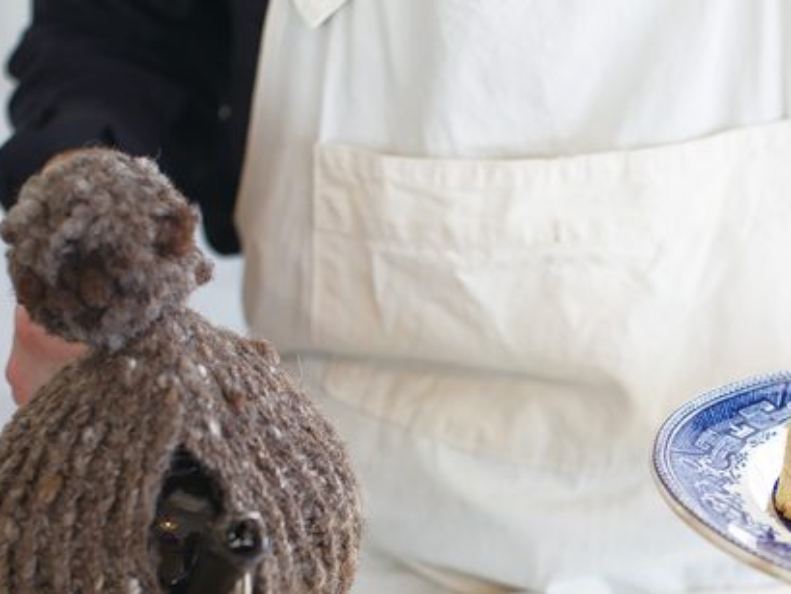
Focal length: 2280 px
### So how far away from us is the spot at pixel (288, 58) in this picture? A rough figure will do. Write numbers in words.
one hundred four centimetres

### Depth comparison between the spot at pixel (508, 20) and the knitted pom pom: which is farther?
the spot at pixel (508, 20)

### How far is the spot at pixel (454, 76) from me, looking through this camera? A rough figure will do. Write numbers in words.
one hundred two centimetres

### Distance between the spot at pixel (508, 20) and the spot at pixel (612, 205) please
A rough figure will do. Write numbers in words.
nine centimetres

### what depth is the spot at pixel (612, 205) at
A rough figure will do. Write numbers in words.
one hundred three centimetres

### Length of the straight line joining the knitted pom pom @ (103, 247) and the spot at pixel (454, 76)? A rough figure will do. Write numbers in words.
twenty-nine centimetres

